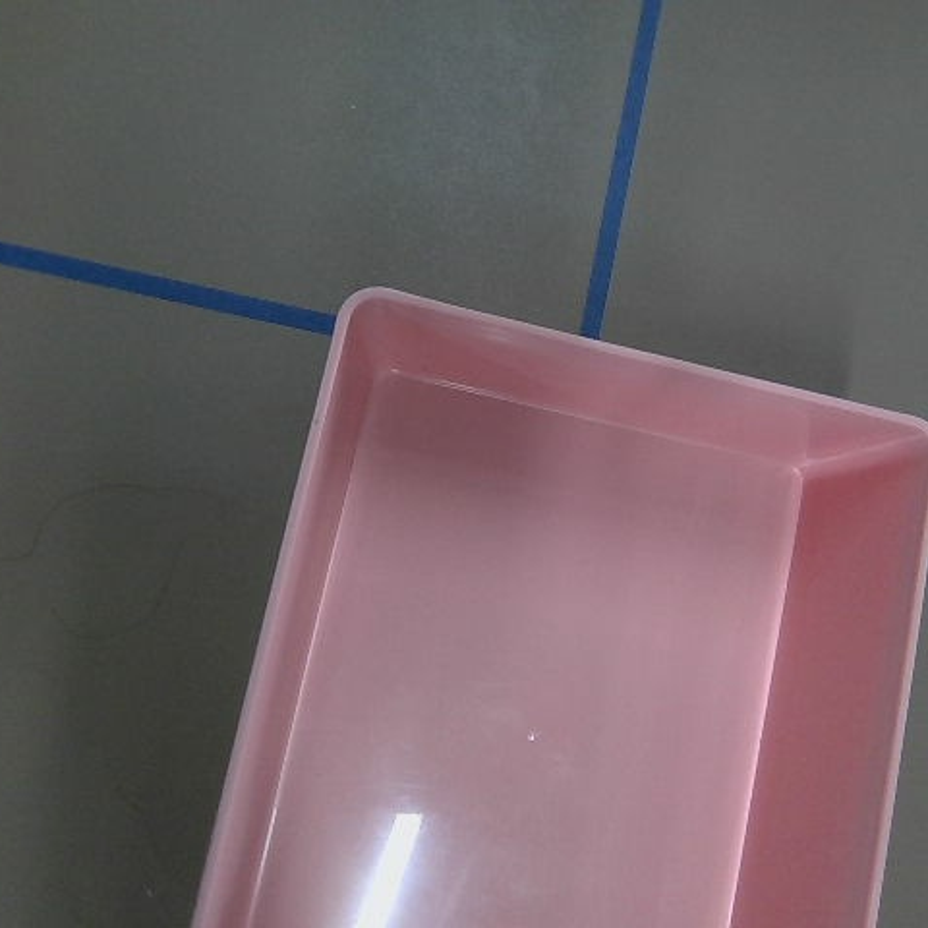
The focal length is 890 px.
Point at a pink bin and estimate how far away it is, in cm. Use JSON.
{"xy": [580, 671], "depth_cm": 43.0}
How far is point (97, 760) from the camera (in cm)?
39.7
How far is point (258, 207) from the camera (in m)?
0.430
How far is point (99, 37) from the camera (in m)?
0.426
